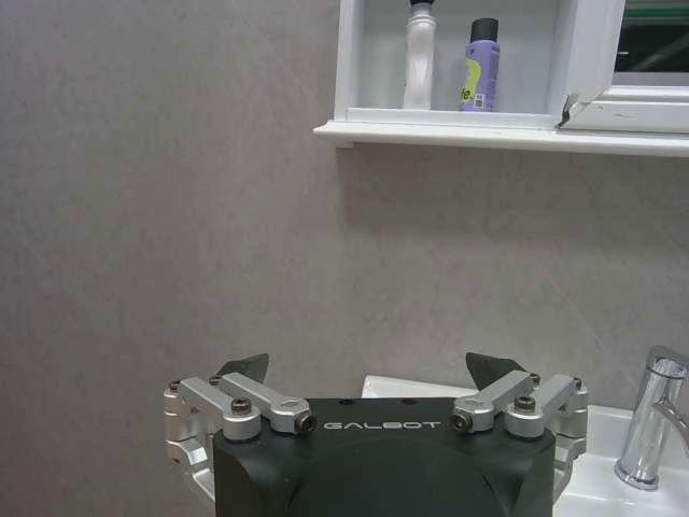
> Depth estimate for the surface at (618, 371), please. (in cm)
62
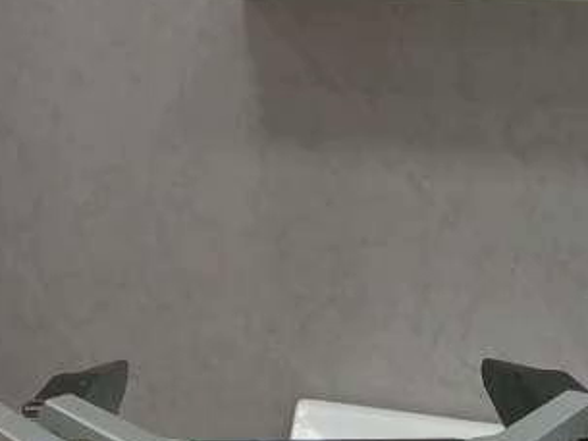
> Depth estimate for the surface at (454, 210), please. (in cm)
66
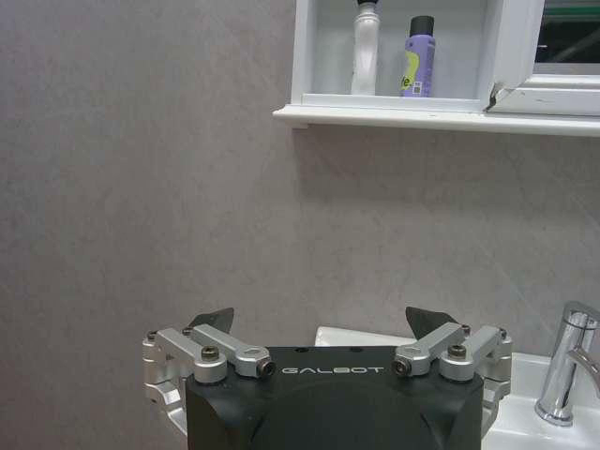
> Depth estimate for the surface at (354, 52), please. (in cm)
56
